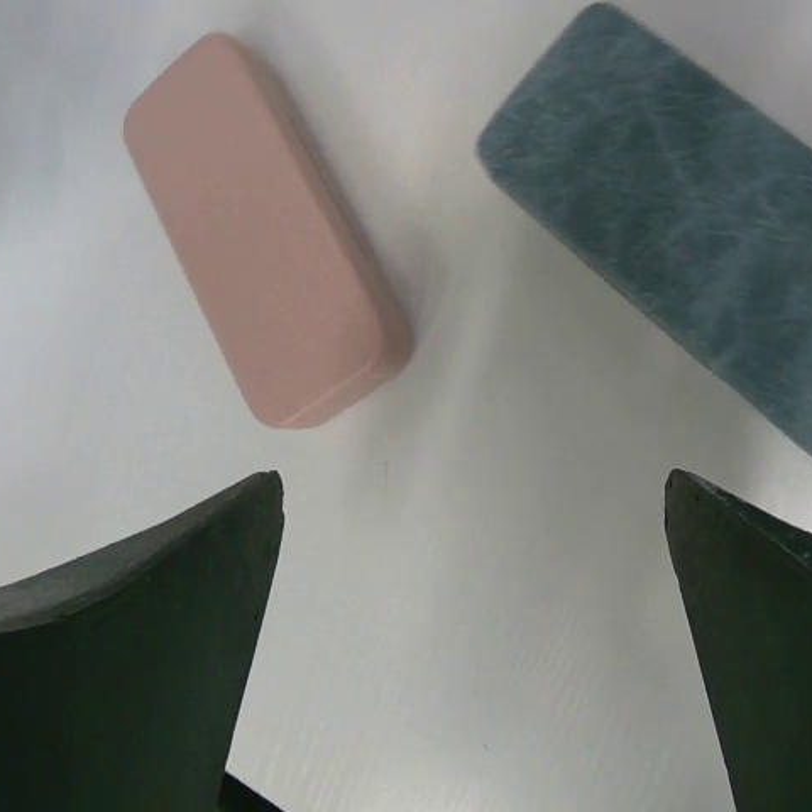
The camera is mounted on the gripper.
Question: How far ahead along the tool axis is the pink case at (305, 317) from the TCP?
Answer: Approximately 10.7 cm

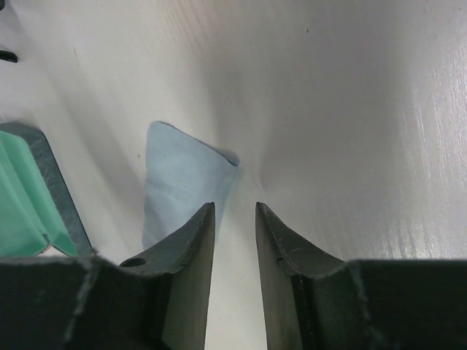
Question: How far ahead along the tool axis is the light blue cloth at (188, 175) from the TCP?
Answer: Approximately 3.2 cm

